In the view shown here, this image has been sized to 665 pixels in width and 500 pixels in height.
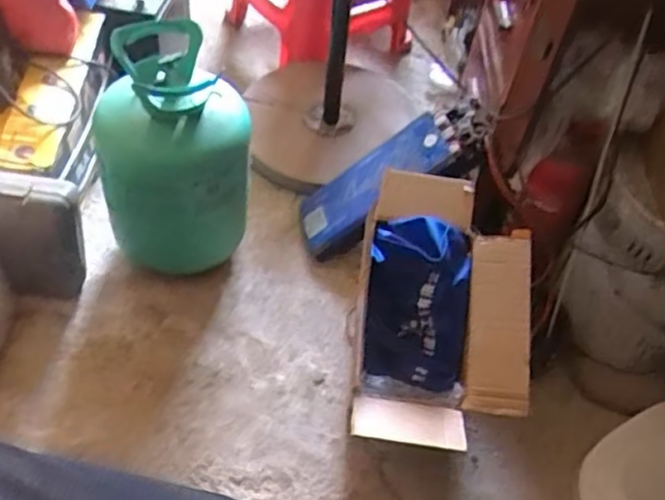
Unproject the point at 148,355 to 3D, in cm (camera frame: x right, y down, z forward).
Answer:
(-29.7, 17.0, 103.4)

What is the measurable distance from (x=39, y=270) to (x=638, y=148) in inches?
35.80

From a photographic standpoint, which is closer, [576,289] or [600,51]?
[600,51]

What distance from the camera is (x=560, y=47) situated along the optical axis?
854mm

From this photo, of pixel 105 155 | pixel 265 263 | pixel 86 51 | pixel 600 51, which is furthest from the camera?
pixel 86 51

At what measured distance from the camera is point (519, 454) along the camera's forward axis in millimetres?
1001

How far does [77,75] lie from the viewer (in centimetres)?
122.6

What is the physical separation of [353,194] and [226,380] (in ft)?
1.377

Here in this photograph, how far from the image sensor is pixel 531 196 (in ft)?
3.348

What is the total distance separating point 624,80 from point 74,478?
2.626 ft

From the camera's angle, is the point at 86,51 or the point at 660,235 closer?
the point at 660,235

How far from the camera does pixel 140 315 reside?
1066 millimetres

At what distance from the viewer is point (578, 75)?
0.857 m

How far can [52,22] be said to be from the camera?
43.15 inches

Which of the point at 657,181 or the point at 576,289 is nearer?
the point at 657,181

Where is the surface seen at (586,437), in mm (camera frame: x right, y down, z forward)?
(410, 302, 1039)

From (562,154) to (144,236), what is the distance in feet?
2.162

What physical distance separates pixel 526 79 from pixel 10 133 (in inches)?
32.37

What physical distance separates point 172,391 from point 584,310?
0.685 metres

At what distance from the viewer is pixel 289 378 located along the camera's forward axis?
1.042 meters

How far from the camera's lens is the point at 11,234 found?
99.4 cm

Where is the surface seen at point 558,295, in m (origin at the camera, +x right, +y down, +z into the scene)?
(0.390, 0.079, 1.109)

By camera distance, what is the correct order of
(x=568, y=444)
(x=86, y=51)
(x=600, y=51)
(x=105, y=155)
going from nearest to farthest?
(x=600, y=51), (x=105, y=155), (x=568, y=444), (x=86, y=51)
